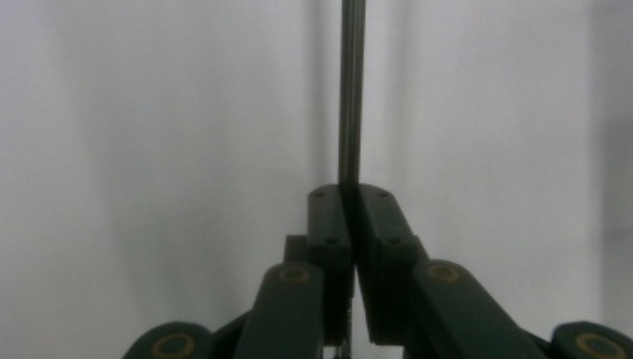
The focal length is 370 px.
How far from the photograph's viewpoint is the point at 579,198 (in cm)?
13.7

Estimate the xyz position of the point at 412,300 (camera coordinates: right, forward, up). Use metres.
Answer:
(0.017, 0.066, -0.022)

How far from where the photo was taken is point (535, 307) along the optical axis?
0.483 feet

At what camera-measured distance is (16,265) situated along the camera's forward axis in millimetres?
142

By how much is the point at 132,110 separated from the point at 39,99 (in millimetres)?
32

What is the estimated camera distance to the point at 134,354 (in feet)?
0.18

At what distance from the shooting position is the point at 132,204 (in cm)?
13.6

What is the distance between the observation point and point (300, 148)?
5.19 inches

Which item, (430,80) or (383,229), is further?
(430,80)

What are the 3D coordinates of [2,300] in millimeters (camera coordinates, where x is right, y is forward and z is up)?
(-127, 145, -49)

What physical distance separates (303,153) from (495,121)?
0.224 ft

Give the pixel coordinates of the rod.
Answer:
[349, 88]

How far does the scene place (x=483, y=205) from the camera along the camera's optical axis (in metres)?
0.14

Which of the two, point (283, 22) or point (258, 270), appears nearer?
point (283, 22)

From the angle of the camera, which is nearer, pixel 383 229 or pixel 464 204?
pixel 383 229

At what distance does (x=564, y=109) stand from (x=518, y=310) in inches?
3.16

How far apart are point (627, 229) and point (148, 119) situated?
7.19 inches

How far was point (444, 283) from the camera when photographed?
0.06 meters
